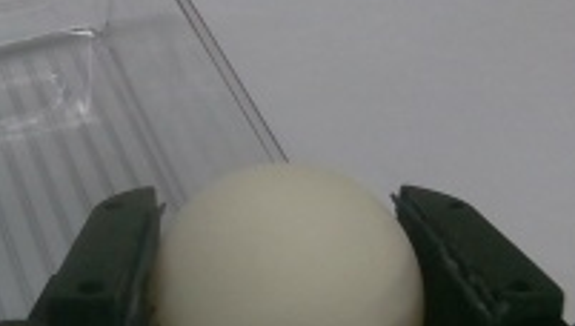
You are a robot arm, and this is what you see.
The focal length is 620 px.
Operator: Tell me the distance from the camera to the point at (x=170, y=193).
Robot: 23.7 centimeters
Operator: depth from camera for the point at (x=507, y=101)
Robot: 31.3 centimeters
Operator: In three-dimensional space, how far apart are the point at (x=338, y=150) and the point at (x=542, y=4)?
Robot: 17.0 centimeters
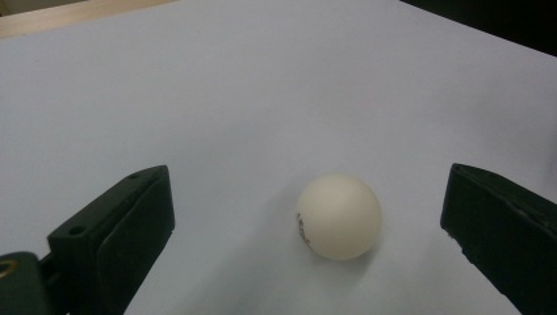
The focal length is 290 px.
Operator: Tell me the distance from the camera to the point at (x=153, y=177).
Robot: 7.5 centimeters
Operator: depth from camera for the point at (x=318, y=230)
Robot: 12.3 centimeters
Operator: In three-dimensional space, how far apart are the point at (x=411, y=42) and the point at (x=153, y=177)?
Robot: 32.8 centimeters
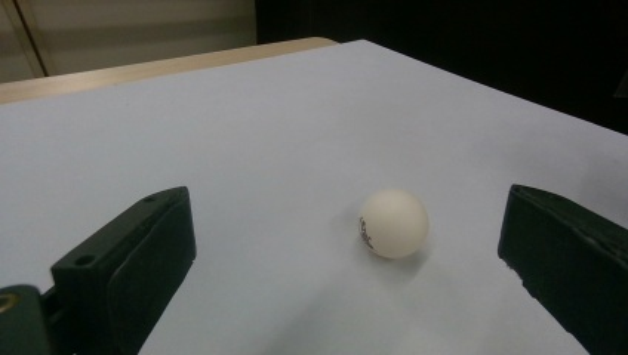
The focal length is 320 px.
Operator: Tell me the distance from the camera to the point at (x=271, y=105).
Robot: 33.1 centimeters
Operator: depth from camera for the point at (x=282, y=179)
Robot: 24.1 centimeters
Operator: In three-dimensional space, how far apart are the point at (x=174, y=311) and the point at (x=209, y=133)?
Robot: 16.2 centimeters
